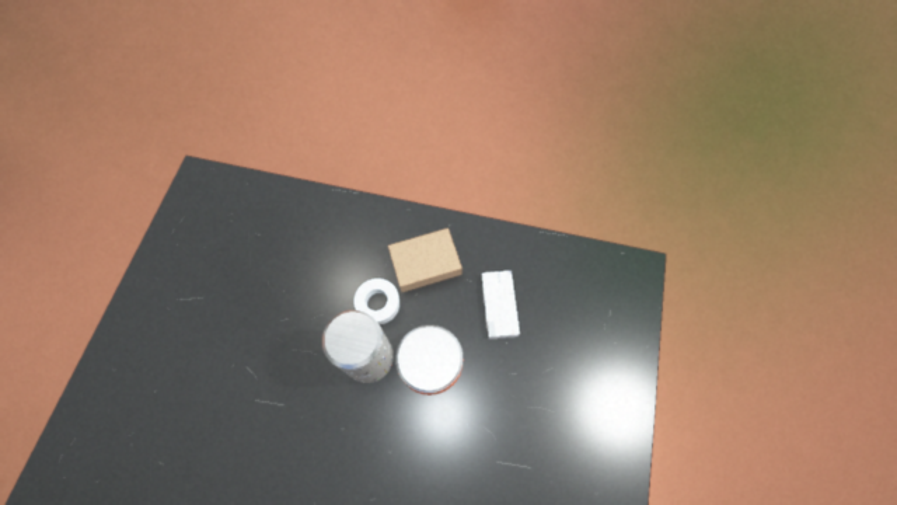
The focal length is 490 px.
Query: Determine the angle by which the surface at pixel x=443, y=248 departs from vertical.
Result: roughly 90°
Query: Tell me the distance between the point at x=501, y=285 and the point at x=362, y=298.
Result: roughly 19.0 cm
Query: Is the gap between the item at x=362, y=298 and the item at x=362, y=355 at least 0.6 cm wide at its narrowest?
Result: yes
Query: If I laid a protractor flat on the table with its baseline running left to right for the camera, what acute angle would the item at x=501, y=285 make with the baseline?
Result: roughly 86°
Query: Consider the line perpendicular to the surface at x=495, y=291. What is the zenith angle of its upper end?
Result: roughly 0°
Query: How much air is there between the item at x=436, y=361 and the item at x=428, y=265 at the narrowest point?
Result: roughly 6.2 cm
